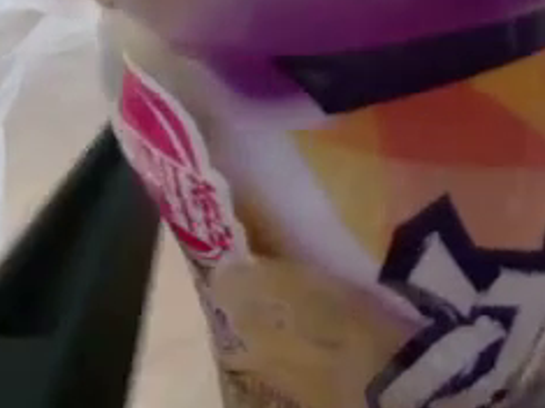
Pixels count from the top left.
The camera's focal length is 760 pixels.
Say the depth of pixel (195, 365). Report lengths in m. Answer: 0.185 meters.
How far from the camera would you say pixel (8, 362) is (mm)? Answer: I'd say 80 millimeters.
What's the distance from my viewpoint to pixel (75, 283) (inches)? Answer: Somewhere near 3.5 inches.
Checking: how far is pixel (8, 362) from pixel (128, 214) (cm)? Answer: I'd say 2.5 centimeters.
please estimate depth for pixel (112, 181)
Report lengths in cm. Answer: I'd say 10.0 centimeters.
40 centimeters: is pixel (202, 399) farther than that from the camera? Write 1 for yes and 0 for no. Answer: 0
